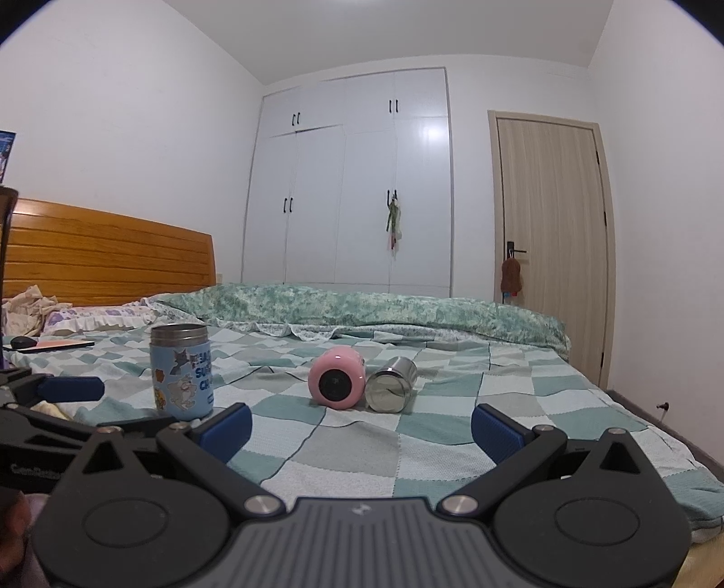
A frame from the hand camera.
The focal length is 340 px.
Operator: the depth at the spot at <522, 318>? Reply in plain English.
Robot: About 3.7ft.
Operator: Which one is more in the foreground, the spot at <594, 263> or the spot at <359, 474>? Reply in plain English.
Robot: The nearer one is the spot at <359, 474>.
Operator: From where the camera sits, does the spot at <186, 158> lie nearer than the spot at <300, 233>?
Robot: Yes.
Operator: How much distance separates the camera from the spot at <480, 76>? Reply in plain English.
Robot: That's 6.8ft.
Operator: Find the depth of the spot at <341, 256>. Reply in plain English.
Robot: It's about 8.2ft away.
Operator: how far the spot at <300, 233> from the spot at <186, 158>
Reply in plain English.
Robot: It's about 3.6ft.
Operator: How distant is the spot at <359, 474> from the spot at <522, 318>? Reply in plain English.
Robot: Somewhere around 3.4ft.
